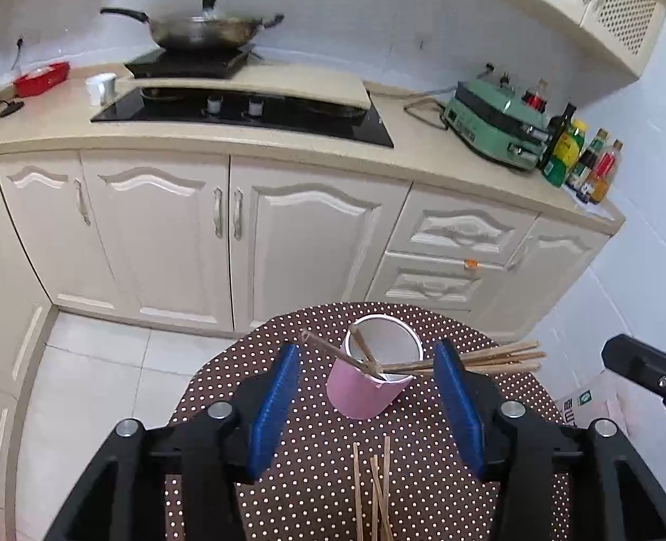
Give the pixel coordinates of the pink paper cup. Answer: 364,399
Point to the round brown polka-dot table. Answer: 310,494
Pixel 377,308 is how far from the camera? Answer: 489 mm
